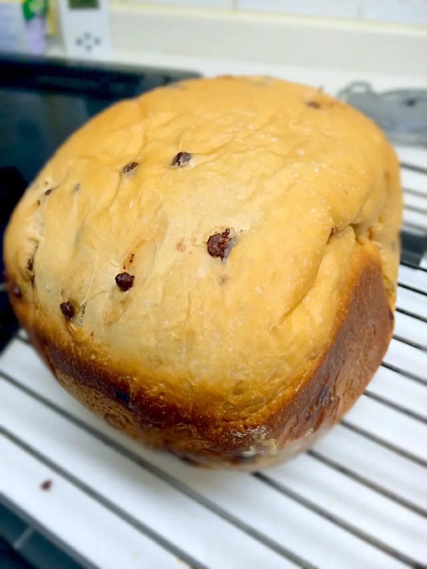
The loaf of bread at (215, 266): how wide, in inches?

5.9 inches

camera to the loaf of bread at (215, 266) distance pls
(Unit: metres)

0.300 metres

